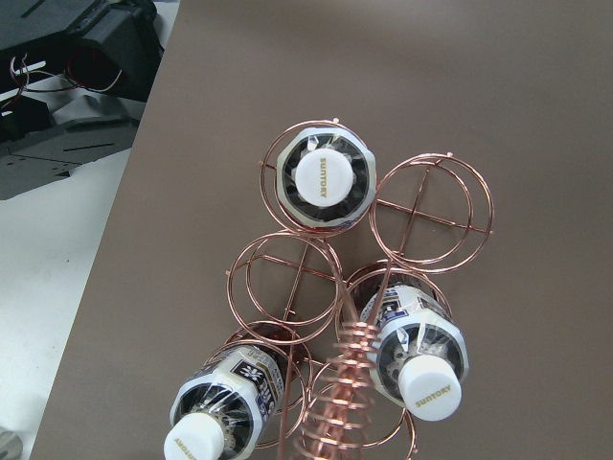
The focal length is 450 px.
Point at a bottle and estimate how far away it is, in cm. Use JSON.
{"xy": [327, 174], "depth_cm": 25.8}
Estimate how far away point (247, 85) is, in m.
0.441
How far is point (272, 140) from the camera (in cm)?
44.3
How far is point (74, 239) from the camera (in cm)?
58.0
